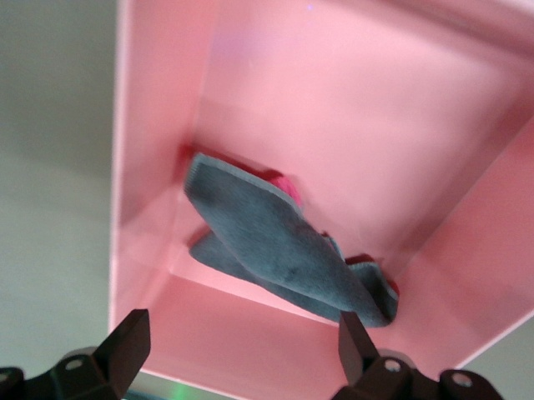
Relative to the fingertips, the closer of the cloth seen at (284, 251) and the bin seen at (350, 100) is the cloth.
